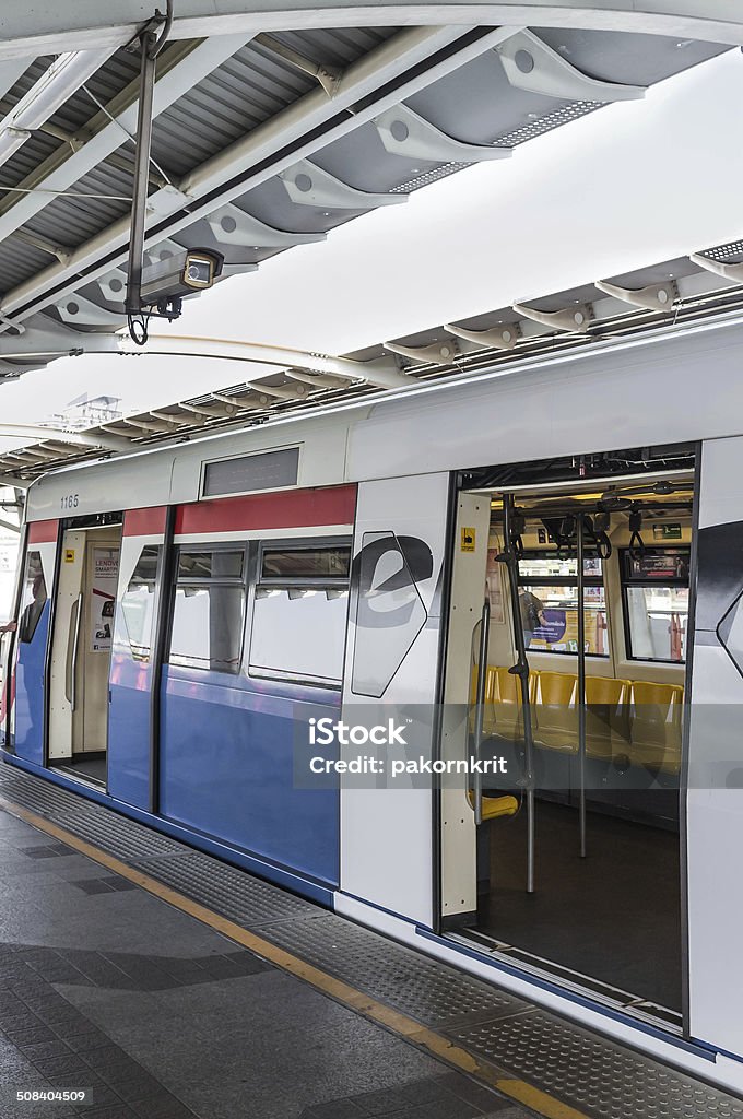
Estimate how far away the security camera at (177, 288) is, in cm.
396.9
